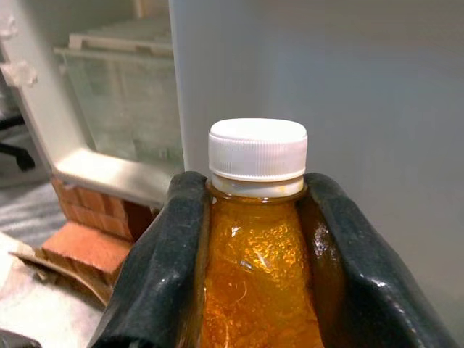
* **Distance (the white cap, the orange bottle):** 34 mm
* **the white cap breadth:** 26 mm
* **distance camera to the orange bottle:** 75 mm
